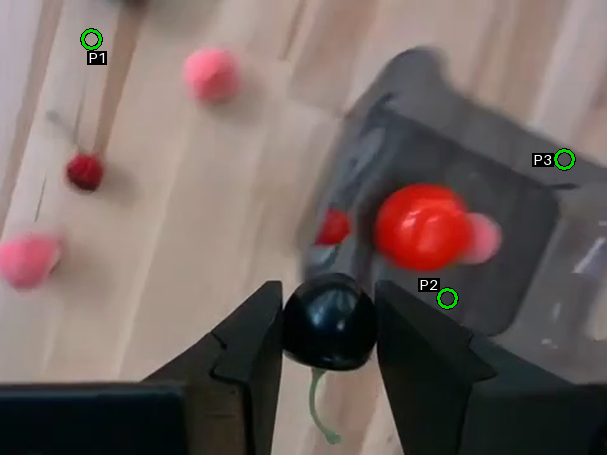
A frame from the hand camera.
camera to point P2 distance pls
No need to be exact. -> 298 mm
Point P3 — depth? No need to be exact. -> 257 mm
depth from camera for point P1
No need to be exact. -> 241 mm
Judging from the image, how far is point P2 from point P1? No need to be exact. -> 288 mm
